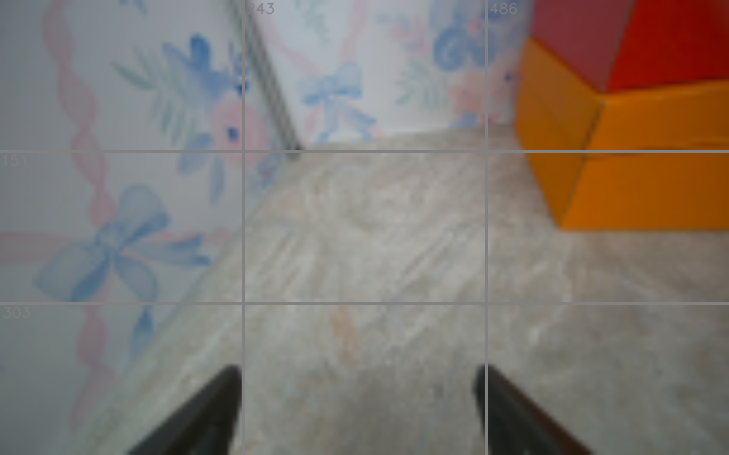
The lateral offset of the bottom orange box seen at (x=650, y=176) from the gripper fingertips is 23.1 centimeters to the right.
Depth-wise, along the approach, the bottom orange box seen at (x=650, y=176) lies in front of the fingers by 13.7 centimeters.
